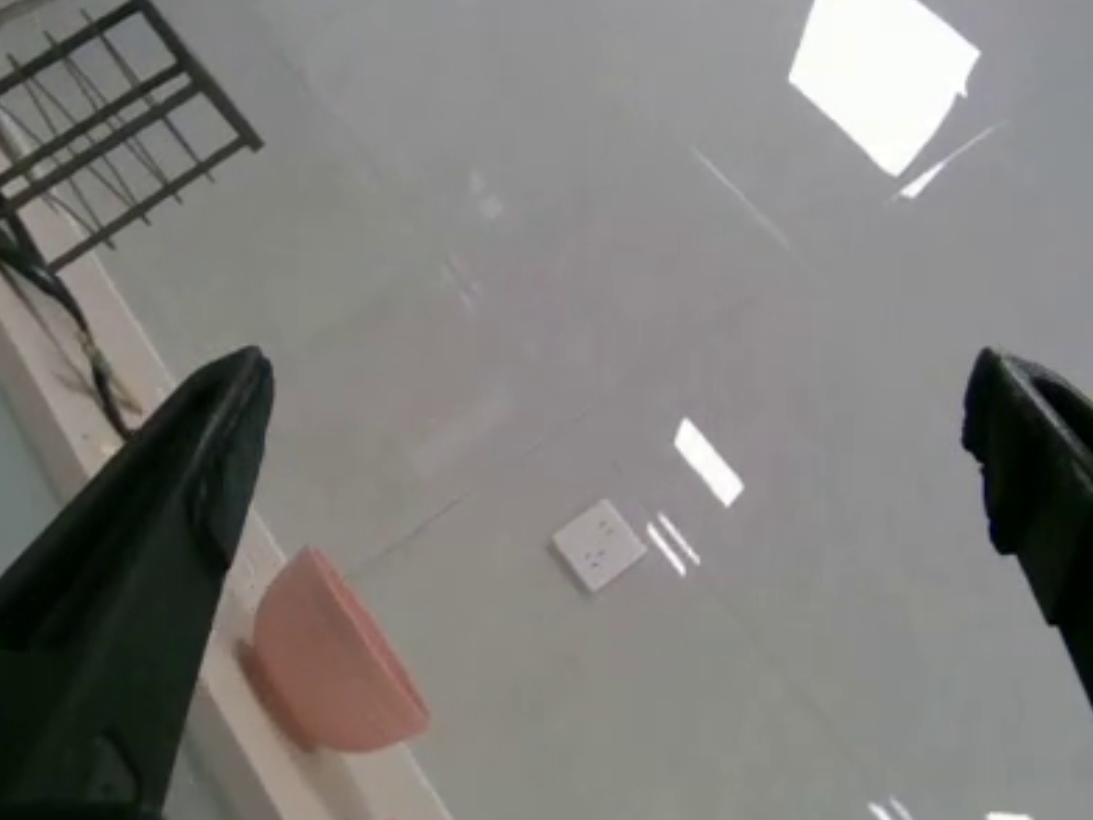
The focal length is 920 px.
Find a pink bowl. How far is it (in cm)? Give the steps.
Position in the image: (322, 662)
Endpoints: (268, 586), (377, 749)
Span in the image = √((377 - 268)² + (749 - 586)²) = 196 px
Real span ≈ 12.6 cm
Depth = focal length · real span / span in the image = 920 · 12.6 / 196 = 59.1 cm
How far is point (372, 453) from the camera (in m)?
1.157
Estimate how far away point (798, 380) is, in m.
1.203
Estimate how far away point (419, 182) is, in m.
1.318
